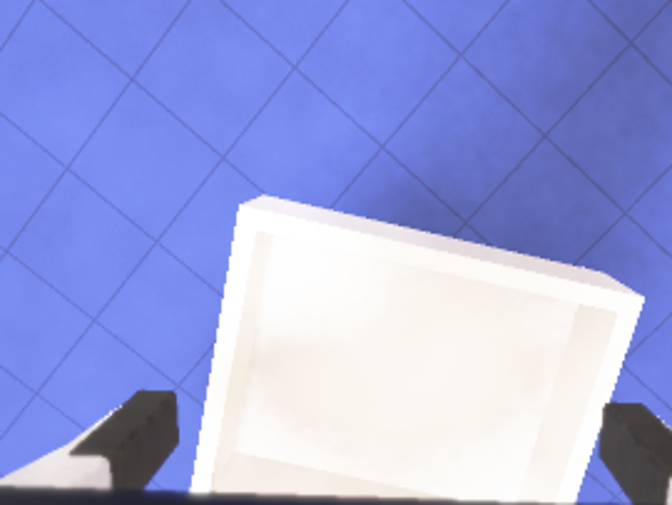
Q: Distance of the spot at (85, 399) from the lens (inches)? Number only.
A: 11.7
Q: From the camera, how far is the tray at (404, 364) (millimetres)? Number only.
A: 280
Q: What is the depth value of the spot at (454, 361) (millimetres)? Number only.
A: 278
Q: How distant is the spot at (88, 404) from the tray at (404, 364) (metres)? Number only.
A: 0.145
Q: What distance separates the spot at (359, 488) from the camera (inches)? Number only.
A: 11.1
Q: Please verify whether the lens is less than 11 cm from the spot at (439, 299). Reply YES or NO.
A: NO
